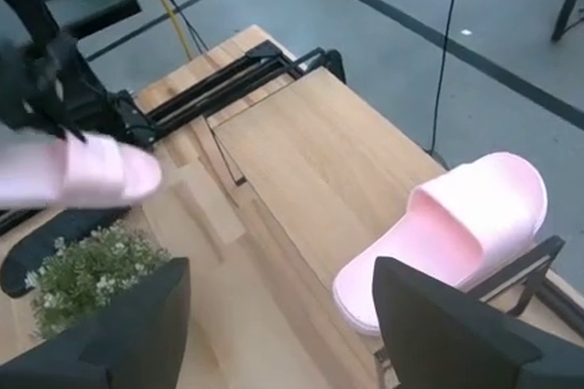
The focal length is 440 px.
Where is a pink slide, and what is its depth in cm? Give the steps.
Pixel: (467, 228)
Endpoints: (334, 291), (544, 188)
Apparent size = sqrt((544 - 334)^2 + (291 - 188)^2) = 234 px
True size: about 22.3 cm
Distance from the camera = focal length * true size / apparent size = 440 * 22.3 / 234 = 41.9 cm
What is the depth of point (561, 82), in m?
1.73
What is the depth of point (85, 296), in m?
0.49
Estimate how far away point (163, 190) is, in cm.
81.5
